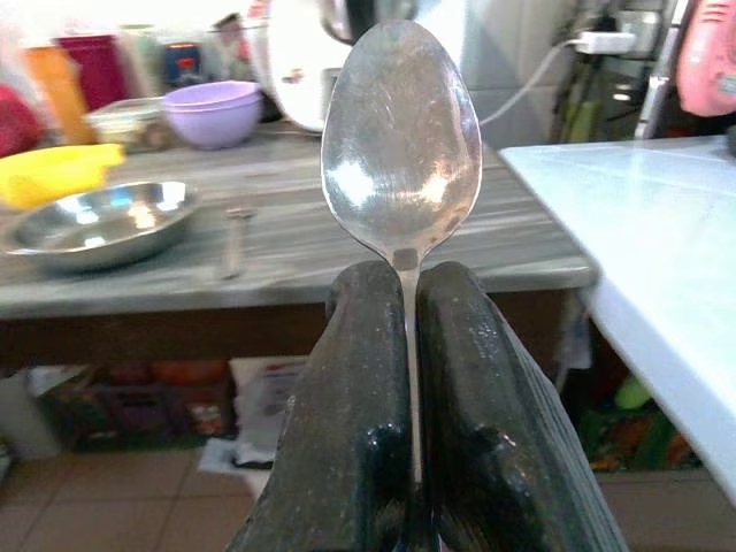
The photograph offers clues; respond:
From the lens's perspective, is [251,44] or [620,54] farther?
[251,44]

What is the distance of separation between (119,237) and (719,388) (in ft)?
1.49

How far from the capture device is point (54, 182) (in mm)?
445

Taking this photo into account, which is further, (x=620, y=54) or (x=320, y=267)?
(x=620, y=54)

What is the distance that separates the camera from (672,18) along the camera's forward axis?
1.872ft

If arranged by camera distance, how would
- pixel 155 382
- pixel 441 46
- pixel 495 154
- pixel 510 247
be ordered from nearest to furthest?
pixel 441 46 → pixel 510 247 → pixel 495 154 → pixel 155 382

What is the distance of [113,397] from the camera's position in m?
1.03

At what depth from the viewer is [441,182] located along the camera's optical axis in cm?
11.7

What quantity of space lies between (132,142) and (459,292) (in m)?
0.75

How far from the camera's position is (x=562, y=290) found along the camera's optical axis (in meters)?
0.35

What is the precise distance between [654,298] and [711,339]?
0.151ft

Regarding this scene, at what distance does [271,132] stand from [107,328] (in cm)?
46.2

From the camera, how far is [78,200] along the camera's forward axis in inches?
17.39

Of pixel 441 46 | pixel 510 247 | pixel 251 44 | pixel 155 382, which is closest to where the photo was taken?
pixel 441 46

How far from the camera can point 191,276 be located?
1.177 feet

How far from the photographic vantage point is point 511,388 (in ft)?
0.20

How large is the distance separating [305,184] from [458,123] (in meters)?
0.43

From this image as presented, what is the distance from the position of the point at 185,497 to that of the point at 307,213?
2.676 feet

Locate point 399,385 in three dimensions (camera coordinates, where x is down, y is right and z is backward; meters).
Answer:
(0.015, 0.004, -0.061)

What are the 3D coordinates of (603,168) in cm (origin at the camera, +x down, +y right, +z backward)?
(-11.3, 26.5, -53.0)

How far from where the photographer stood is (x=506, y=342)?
6.8 centimetres

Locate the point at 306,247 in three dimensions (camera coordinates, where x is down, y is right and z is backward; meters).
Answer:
(-0.017, -0.053, -0.390)

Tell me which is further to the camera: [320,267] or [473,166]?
[320,267]
